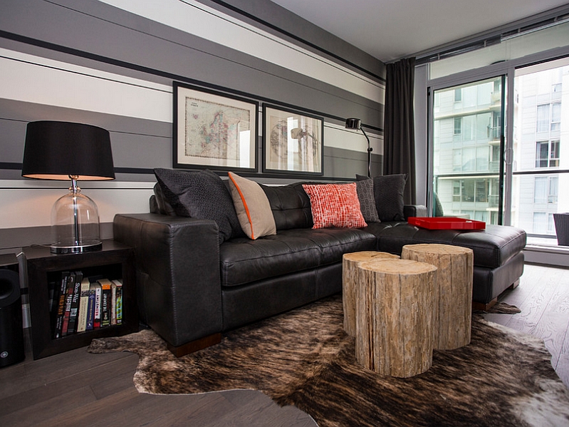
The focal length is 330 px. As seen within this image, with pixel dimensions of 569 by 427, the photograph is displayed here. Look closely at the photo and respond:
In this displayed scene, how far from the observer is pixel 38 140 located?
1.65 metres

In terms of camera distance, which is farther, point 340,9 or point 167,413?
point 340,9

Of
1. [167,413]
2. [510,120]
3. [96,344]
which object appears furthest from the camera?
[510,120]

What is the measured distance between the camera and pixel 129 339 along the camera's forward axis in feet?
5.88

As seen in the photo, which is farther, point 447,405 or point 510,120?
point 510,120

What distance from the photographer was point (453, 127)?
4.43 m

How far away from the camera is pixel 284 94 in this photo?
3430mm

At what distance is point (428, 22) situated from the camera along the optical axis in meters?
3.70

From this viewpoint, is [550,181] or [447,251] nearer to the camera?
[447,251]

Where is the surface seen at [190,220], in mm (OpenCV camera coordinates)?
(-466, 35, 1642)

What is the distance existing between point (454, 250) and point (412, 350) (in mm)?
689

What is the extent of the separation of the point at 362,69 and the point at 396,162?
52.6 inches

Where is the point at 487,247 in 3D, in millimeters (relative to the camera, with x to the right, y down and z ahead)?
(1338, 220, 2144)

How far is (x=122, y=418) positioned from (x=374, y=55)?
484cm

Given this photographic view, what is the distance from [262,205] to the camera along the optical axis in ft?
7.75

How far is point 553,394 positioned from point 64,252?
7.44 ft

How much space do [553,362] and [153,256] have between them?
77.5 inches

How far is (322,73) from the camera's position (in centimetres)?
383

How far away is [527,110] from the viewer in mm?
4841

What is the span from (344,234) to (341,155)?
75.0 inches

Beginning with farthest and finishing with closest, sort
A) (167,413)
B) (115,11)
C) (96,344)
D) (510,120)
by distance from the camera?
(510,120)
(115,11)
(96,344)
(167,413)

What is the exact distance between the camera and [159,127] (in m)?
2.51

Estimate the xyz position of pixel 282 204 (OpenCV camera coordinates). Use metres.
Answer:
(-0.02, -0.08, 2.85)
